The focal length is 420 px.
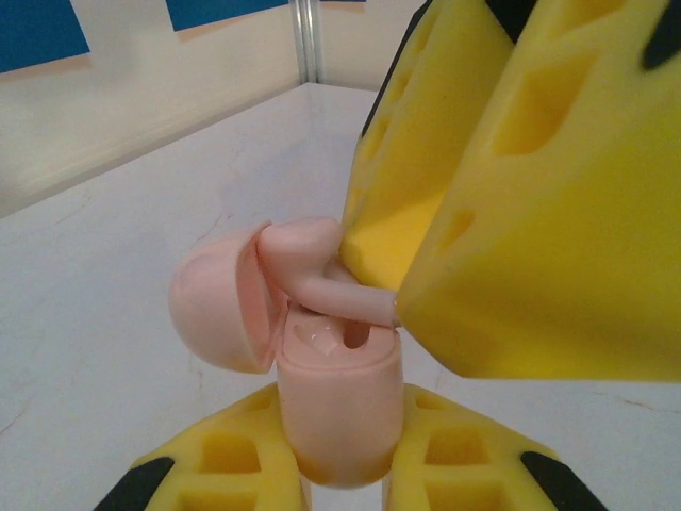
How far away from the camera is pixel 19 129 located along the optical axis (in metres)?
0.47

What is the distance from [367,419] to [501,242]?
35 millimetres

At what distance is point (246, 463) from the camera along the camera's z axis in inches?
2.72

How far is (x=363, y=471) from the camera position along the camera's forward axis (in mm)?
64

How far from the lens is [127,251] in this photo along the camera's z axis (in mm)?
384

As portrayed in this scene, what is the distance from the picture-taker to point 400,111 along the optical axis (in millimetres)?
84

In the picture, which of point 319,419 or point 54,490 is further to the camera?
point 54,490

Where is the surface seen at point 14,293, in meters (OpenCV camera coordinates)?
(-0.274, 0.032, 0.347)

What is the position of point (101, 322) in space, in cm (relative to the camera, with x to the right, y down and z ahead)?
(-18.0, 5.1, 31.3)

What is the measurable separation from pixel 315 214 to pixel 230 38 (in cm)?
41.8

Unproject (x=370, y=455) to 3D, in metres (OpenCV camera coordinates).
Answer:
(0.004, 0.030, 0.063)

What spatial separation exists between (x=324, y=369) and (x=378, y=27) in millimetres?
767

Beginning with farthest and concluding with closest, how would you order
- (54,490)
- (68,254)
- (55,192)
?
(55,192), (68,254), (54,490)

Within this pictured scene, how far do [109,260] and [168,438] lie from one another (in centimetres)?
20.5

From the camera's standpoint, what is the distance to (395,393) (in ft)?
0.21

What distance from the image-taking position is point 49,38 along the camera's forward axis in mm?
465

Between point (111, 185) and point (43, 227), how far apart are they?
9.2 cm

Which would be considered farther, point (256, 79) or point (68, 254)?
point (256, 79)

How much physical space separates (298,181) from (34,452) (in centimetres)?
33.1

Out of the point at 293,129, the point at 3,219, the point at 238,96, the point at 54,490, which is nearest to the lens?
the point at 54,490

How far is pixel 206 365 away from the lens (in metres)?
0.28

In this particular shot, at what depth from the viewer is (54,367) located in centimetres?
28.1

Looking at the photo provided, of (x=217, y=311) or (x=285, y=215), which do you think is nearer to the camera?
(x=217, y=311)
